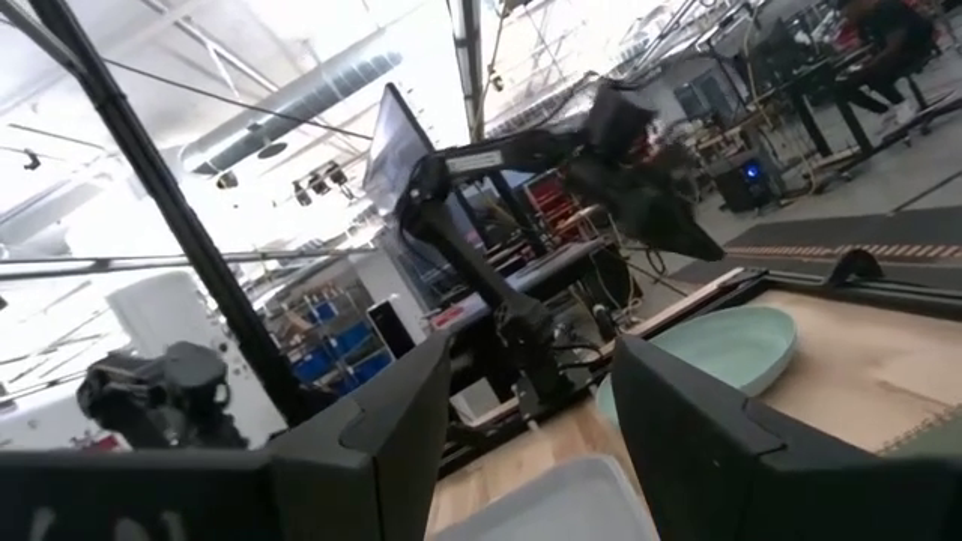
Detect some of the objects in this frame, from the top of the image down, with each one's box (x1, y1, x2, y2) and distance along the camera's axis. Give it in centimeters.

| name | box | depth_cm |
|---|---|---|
| computer monitor | [753, 18, 810, 86] | 437.1 |
| silver air duct | [180, 29, 403, 174] | 387.3 |
| black computer tower | [706, 152, 776, 213] | 466.8 |
| silver air duct | [0, 180, 104, 257] | 345.1 |
| blue storage bin | [308, 301, 337, 325] | 465.9 |
| light green bowl | [595, 307, 797, 427] | 60.9 |
| blue storage bin | [334, 322, 371, 356] | 468.6 |
| spiral notebook | [878, 406, 962, 458] | 33.2 |
| gray plastic tray | [436, 455, 658, 541] | 50.9 |

